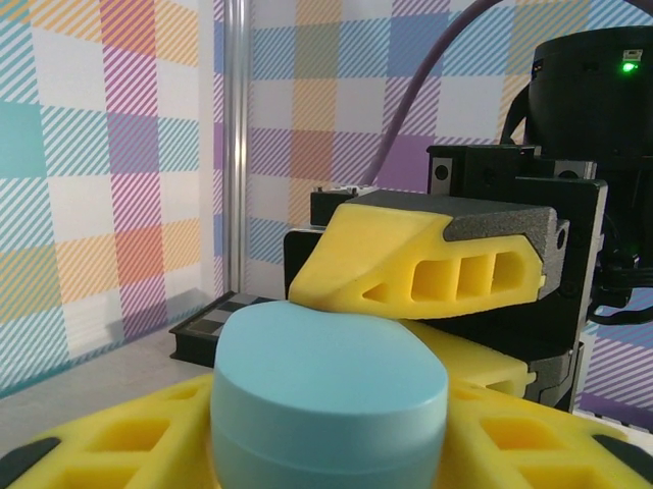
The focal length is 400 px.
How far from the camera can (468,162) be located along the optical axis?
0.467 feet

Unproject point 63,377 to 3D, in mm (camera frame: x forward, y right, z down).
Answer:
(519, -336, 173)

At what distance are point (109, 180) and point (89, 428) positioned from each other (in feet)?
1.976

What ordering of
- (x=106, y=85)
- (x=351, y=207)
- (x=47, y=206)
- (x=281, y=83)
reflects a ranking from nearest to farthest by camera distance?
(x=351, y=207)
(x=47, y=206)
(x=106, y=85)
(x=281, y=83)

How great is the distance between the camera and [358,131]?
2.230 feet

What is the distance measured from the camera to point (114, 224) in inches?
23.82

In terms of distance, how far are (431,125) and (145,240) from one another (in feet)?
1.627

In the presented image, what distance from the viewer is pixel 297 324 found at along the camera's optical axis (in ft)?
0.264

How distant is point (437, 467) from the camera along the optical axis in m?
0.069

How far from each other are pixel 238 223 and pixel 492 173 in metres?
0.715

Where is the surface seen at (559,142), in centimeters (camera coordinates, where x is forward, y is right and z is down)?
(17.7, 10.7, -4.6)

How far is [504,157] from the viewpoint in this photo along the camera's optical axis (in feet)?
0.434

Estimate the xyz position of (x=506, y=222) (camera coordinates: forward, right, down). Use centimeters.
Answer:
(9.8, 4.6, -0.6)

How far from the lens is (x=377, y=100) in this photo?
0.654 meters

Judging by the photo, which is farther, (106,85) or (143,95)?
(143,95)

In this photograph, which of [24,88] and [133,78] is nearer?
[24,88]

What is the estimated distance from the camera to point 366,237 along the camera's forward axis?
97 mm

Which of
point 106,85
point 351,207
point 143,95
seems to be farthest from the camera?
point 143,95

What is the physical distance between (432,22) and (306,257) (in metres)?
0.555

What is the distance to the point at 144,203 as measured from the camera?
64.6 centimetres

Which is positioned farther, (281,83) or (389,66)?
(281,83)

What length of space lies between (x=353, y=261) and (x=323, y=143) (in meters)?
0.650
